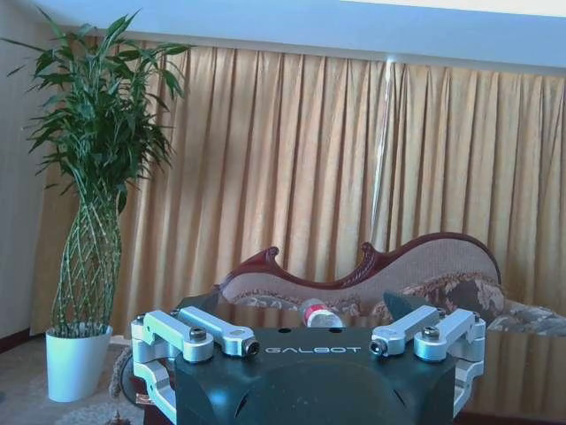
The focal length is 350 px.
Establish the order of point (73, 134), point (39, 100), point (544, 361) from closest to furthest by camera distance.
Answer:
1. point (544, 361)
2. point (73, 134)
3. point (39, 100)

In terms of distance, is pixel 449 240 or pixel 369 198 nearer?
pixel 449 240

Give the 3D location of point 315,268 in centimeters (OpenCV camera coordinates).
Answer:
(23.3, 39.0, 264.1)

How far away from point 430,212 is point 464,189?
320mm

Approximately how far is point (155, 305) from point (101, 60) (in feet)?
5.359

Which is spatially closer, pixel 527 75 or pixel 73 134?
pixel 73 134

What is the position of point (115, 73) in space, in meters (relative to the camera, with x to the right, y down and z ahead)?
(-1.020, -0.869, 2.085)

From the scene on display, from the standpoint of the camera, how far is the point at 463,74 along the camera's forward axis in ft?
8.846

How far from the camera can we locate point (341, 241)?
103.18 inches

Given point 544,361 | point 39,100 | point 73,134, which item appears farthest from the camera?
point 39,100

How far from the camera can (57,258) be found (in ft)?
8.452

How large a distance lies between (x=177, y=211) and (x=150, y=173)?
13.40 inches

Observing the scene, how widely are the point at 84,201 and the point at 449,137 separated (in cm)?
256.8

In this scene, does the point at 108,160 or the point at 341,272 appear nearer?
the point at 108,160

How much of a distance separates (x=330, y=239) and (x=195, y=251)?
1.038m

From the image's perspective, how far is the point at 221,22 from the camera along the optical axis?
223.0 centimetres

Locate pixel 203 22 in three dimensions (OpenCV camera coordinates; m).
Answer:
(-0.525, -1.266, 2.250)

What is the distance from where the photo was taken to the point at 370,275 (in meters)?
2.086

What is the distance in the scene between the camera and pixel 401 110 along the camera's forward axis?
2679 mm

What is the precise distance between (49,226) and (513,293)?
3543mm

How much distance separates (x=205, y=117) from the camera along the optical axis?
267.6 centimetres

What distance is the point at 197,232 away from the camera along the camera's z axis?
266.9 centimetres

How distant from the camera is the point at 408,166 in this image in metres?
2.668
